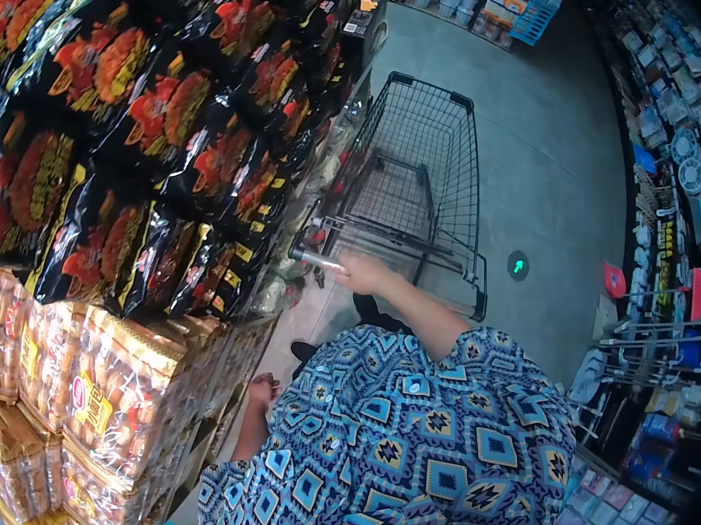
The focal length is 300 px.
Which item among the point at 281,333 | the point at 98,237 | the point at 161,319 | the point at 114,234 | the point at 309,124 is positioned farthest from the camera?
the point at 281,333

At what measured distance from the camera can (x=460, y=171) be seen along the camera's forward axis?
3.101 ft

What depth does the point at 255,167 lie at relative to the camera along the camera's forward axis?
540 mm

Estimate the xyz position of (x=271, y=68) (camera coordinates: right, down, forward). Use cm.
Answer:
(-13.5, -35.9, 44.4)

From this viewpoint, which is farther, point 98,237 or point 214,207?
point 214,207

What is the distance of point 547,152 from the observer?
63.97 inches

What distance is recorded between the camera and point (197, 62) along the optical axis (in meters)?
0.310

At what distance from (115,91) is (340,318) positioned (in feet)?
4.454

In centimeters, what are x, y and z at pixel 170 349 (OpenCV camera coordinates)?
(-27.2, 13.9, 37.9)

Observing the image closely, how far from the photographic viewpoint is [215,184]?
0.452 meters

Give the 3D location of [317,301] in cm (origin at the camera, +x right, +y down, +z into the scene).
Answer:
(-16.4, 19.2, 145.3)

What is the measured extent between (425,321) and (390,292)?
82mm

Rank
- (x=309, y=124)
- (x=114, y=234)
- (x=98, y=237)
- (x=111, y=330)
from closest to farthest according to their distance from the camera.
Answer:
1. (x=98, y=237)
2. (x=114, y=234)
3. (x=111, y=330)
4. (x=309, y=124)

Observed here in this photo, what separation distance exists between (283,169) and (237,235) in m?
0.189

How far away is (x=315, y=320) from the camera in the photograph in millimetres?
1438

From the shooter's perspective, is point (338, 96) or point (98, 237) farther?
point (338, 96)

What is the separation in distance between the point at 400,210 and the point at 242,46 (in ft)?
2.853

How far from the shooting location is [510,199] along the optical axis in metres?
1.586

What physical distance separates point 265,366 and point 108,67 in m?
1.383

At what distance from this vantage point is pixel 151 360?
35.2 centimetres

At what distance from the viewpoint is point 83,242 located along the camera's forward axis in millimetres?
242

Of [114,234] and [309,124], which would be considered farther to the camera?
[309,124]

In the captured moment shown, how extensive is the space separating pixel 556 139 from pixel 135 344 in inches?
99.48
